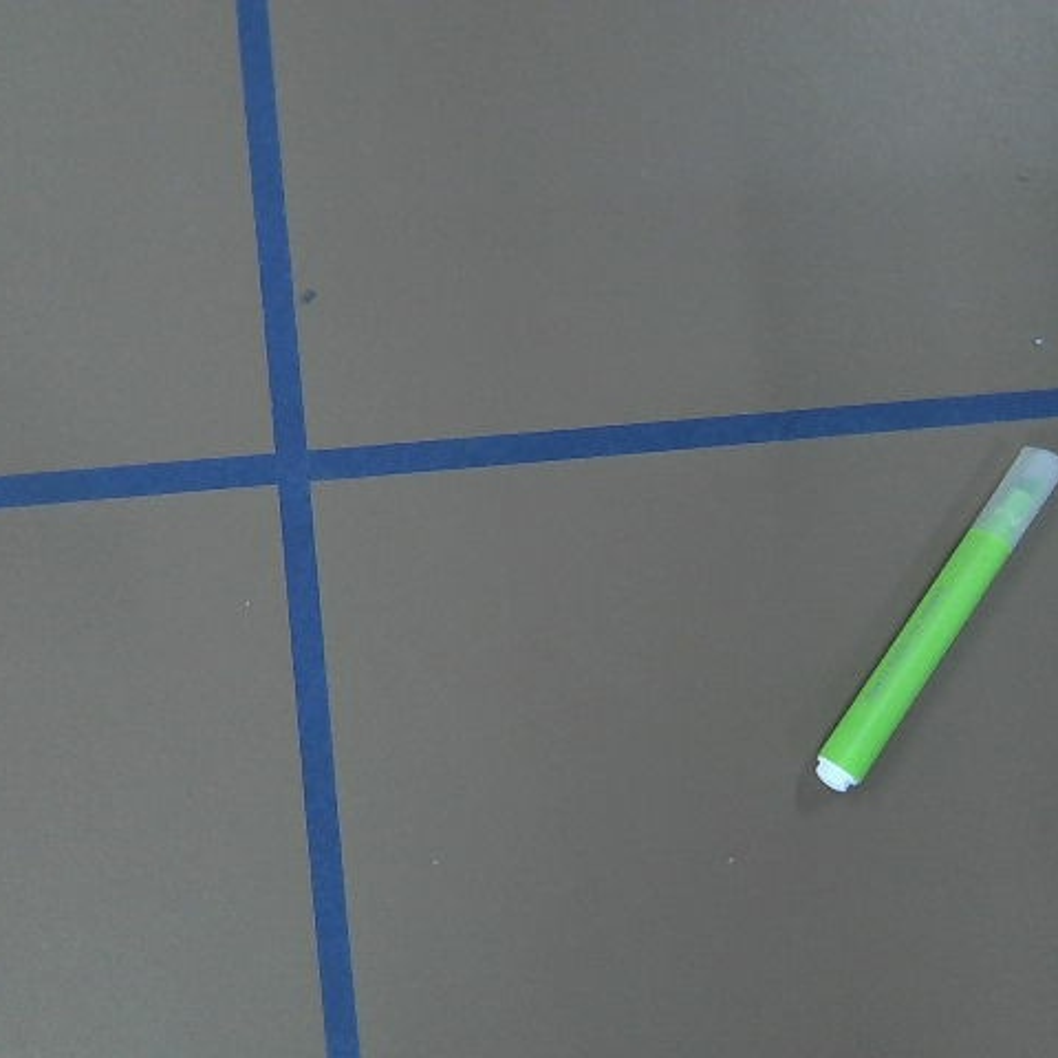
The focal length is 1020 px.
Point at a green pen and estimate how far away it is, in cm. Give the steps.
Position in the image: (959, 585)
Edge pixels: (827, 786), (1050, 452)
Span in pixels = √((1050 - 827)² + (786 - 452)²) = 402 px
True span ≈ 13.5 cm
Distance = focal length · true span / span in pixels = 1020 · 13.5 / 402 = 34.3 cm
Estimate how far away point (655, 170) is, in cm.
34.6
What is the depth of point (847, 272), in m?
0.351
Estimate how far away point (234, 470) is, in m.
0.328
